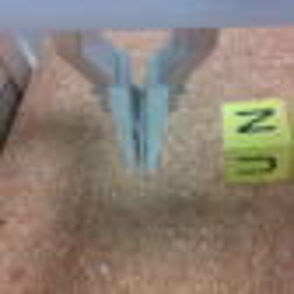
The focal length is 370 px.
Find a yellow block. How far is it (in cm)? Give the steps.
Pixel: (257, 134)
Edges: (254, 104), (260, 181)
Apparent size = √((260 − 254)² + (181 − 104)²) = 77 px
True size ≈ 4.4 cm
Depth = focal length × true size / apparent size = 370 × 4.4 / 77 = 21.1 cm
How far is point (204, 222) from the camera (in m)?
0.21
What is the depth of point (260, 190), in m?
0.22
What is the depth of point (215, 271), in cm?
19.2
